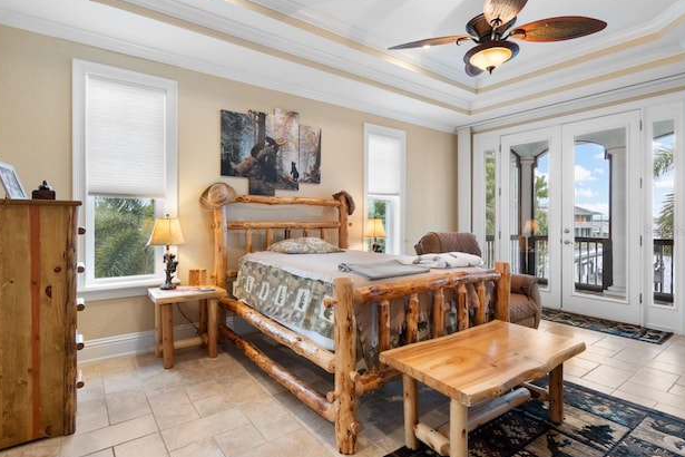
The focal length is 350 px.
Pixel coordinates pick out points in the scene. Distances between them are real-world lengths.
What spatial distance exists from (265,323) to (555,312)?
158 inches

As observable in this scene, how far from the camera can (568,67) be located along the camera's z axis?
3.97 m

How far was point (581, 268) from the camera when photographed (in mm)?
4665

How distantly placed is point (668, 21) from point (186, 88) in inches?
175

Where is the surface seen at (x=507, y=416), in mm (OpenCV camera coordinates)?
(1025, 1168, 2204)

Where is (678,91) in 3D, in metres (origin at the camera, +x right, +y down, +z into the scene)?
(3.65, -1.48, 3.87)

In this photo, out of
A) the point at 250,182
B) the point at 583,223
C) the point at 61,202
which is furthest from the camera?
the point at 583,223

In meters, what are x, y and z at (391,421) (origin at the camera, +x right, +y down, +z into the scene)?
(0.30, 1.18, 2.15)

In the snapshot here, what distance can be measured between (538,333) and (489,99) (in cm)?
367

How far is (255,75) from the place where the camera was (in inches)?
149

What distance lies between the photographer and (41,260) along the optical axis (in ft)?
6.36

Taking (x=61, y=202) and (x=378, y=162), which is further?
(x=378, y=162)

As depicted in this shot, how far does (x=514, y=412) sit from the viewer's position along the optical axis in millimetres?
2242

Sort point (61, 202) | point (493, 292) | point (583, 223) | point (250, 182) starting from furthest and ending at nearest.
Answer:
point (583, 223)
point (250, 182)
point (493, 292)
point (61, 202)

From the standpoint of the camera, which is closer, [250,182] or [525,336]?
[525,336]

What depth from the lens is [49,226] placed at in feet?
6.41

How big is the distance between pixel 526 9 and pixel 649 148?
2.36m

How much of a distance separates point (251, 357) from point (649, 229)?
14.9 ft

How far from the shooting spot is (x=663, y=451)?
185 cm

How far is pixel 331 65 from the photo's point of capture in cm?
373

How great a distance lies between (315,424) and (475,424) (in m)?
0.90

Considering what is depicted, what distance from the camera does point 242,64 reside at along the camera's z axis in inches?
138

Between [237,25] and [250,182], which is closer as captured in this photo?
[237,25]
